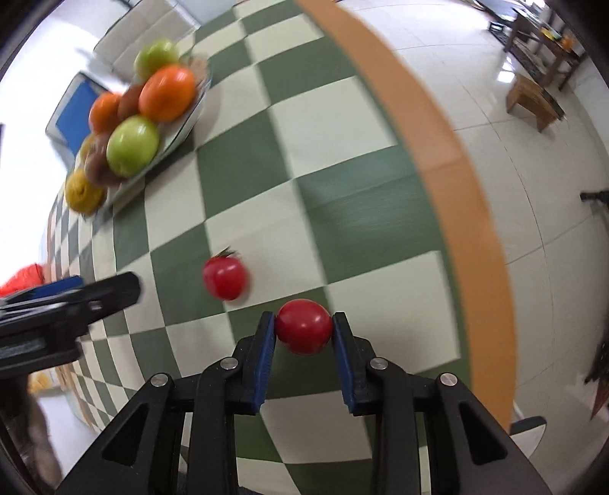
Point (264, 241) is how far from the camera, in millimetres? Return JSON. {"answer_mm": 156}
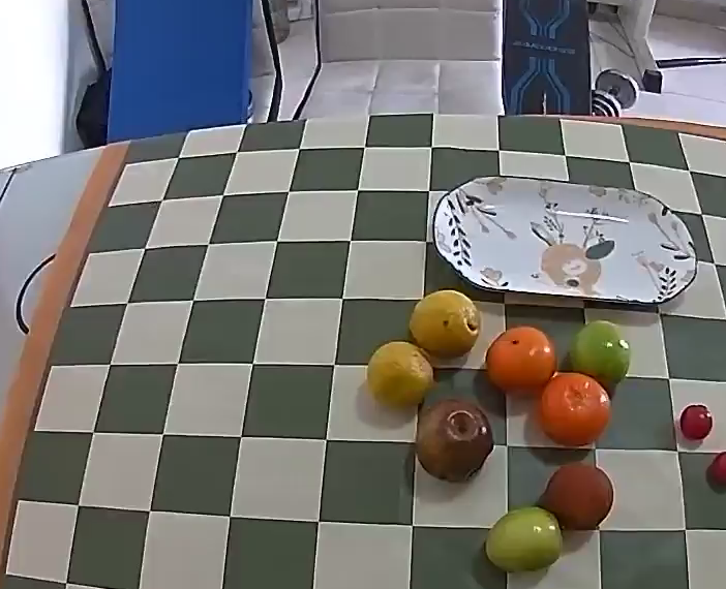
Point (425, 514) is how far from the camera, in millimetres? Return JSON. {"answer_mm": 490}
